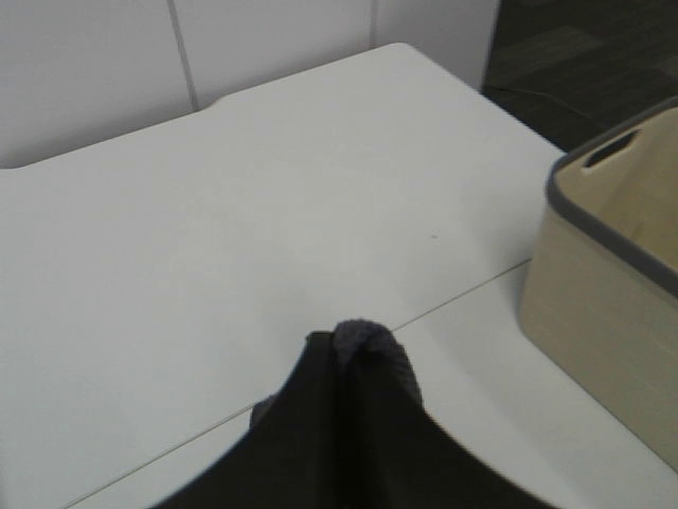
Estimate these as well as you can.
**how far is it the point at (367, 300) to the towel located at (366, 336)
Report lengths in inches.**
21 in

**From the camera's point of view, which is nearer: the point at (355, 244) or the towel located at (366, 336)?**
The towel located at (366, 336)

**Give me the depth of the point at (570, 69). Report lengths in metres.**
2.29 m

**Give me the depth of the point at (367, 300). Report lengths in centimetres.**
64 cm

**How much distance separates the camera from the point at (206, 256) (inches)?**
28 in

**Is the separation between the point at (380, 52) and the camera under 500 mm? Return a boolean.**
False

